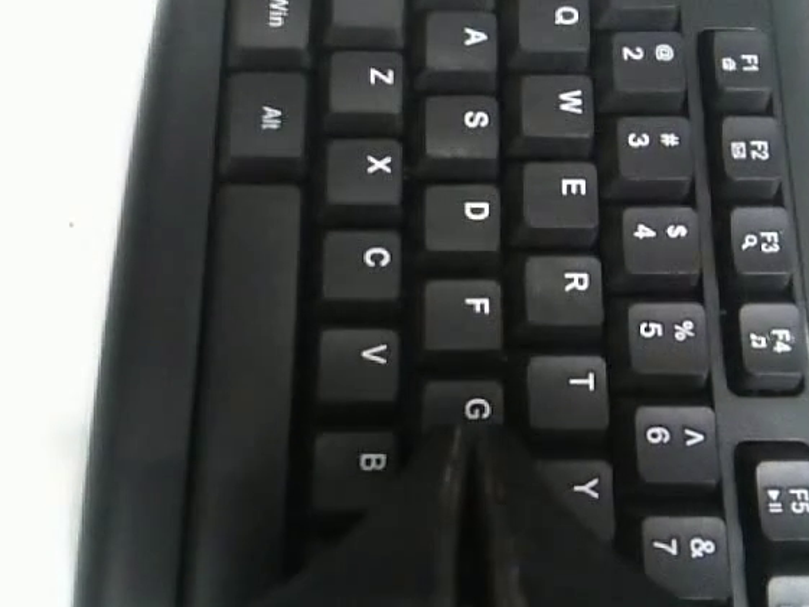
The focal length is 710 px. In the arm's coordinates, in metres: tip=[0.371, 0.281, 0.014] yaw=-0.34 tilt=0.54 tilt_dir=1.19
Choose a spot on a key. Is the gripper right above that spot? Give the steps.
Key: at (267, 104)
Where the gripper would land: (468, 511)
Offset right in the image ~ -0.041 m
Offset up in the image ~ 0.077 m
Image right, in the arm's axes = (cos(yaw), sin(yaw)) = (cos(-0.34), sin(-0.34)) = (0.943, -0.333)
Image up, in the arm's axes = (-sin(yaw), cos(yaw)) = (0.333, 0.943)
Move = offset right * image right + offset up * image up = -0.041 * (0.943, -0.333) + 0.077 * (0.333, 0.943) = (-0.013, 0.086) m
New position = tip + move = (0.371, 0.281) + (-0.013, 0.086) = (0.358, 0.367) m
Distance to move = sqrt((-0.013)**2 + 0.086**2) = 0.087 m
Lined up (within 0.02 m)? 0.087 >= 0.02, so no
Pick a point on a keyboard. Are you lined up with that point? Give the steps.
Keyboard: at (550, 219)
Where the gripper would land: (468, 511)
Offset right in the image ~ 0.015 m
Offset up in the image ~ 0.054 m
Image right, in the arm's axes = (cos(yaw), sin(yaw)) = (cos(-0.34), sin(-0.34)) = (0.943, -0.333)
Image up, in the arm's axes = (-sin(yaw), cos(yaw)) = (0.333, 0.943)
Move = offset right * image right + offset up * image up = 0.015 * (0.943, -0.333) + 0.054 * (0.333, 0.943) = (0.032, 0.046) m
New position = tip + move = (0.371, 0.281) + (0.032, 0.046) = (0.403, 0.327) m
Distance to move = sqrt(0.032**2 + 0.046**2) = 0.056 m
Lined up (within 0.02 m)? 0.056 >= 0.02, so no
